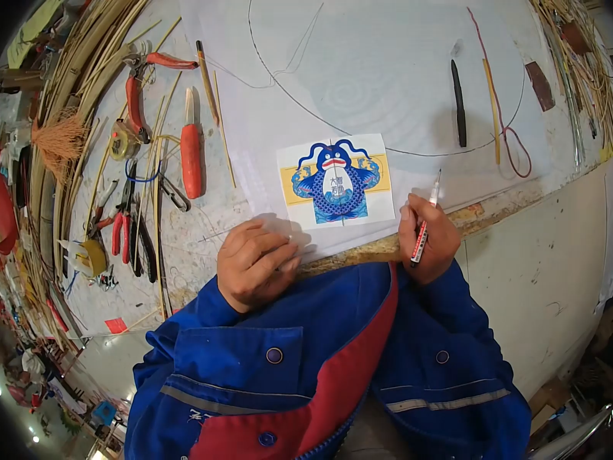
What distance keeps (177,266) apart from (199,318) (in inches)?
4.86

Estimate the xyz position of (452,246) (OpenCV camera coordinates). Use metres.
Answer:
(0.183, 0.022, 0.259)

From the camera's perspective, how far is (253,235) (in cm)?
28.0

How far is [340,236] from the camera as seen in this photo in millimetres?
331

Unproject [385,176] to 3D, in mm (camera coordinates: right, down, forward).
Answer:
(108, -73, 307)

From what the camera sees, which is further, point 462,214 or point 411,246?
point 462,214

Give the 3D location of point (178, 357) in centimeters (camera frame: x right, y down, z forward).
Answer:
(-13.4, 13.1, 19.4)

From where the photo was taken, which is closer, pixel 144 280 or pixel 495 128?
pixel 495 128

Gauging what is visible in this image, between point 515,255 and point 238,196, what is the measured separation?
1.605 m

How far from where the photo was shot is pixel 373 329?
0.167 metres

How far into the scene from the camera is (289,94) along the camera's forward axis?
0.287 metres

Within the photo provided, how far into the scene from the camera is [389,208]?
1.041 feet

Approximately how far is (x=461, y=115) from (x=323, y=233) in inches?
10.85

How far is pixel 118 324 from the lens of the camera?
446mm

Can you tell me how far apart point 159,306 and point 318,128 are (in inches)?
17.45

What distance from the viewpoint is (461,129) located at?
272 mm

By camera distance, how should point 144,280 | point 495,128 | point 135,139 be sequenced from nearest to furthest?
point 495,128 < point 135,139 < point 144,280

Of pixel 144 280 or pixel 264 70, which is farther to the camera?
pixel 144 280

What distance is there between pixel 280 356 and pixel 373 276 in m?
0.147

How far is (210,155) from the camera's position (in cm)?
31.9

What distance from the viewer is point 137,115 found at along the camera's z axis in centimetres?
29.8

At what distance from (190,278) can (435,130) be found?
1.508 ft

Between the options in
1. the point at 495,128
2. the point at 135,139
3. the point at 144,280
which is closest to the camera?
the point at 495,128
